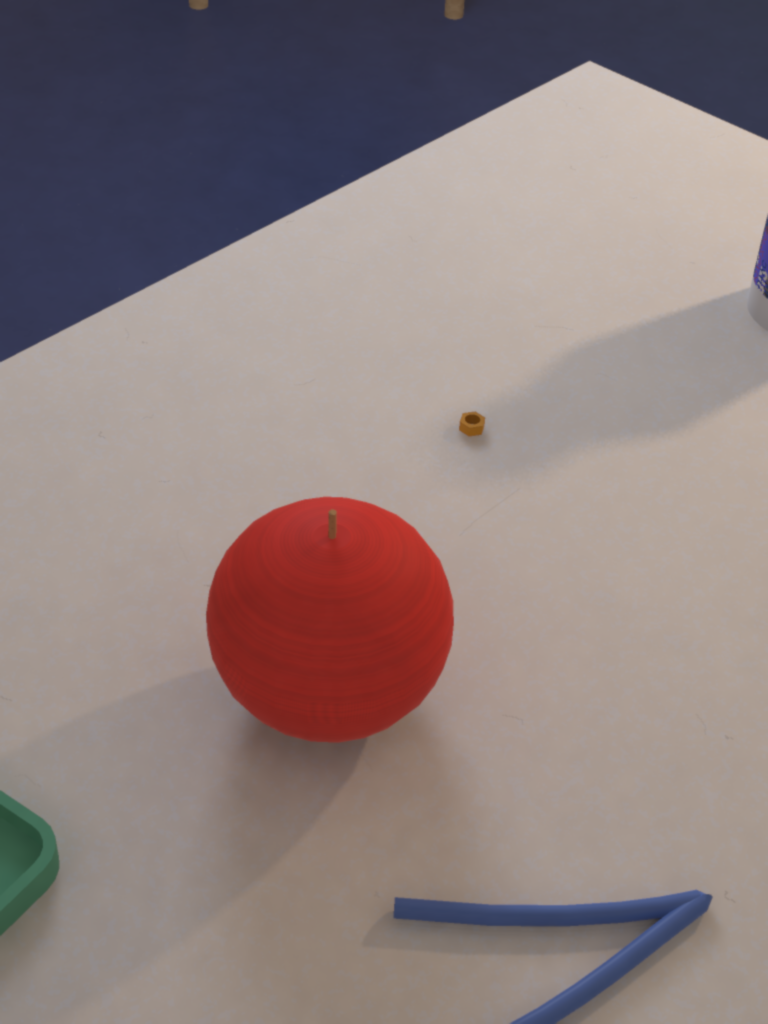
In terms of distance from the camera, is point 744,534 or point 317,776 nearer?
point 317,776

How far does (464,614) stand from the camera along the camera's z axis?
563 mm

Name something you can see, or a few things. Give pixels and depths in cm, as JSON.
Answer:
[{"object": "nut", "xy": [472, 423], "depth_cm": 64.2}]

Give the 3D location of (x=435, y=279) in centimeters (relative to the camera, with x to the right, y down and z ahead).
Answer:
(2.4, -10.7, 71.8)

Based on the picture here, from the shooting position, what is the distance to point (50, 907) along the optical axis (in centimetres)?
46.8

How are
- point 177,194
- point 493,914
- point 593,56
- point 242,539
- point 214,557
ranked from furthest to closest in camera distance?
point 593,56, point 177,194, point 214,557, point 242,539, point 493,914

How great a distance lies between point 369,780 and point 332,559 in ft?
0.263

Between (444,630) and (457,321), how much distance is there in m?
0.237

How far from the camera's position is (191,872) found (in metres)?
0.479

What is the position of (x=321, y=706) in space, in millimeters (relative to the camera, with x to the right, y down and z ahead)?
(-19, 60, 477)

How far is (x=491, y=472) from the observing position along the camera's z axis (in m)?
0.621

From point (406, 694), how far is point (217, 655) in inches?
2.42

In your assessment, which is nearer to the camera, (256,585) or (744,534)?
(256,585)

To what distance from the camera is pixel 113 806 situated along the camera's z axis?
496 millimetres

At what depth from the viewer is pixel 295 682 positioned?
1.554 ft

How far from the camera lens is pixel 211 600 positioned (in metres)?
0.495

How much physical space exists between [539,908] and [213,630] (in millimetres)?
132

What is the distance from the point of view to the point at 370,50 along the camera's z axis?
2226mm
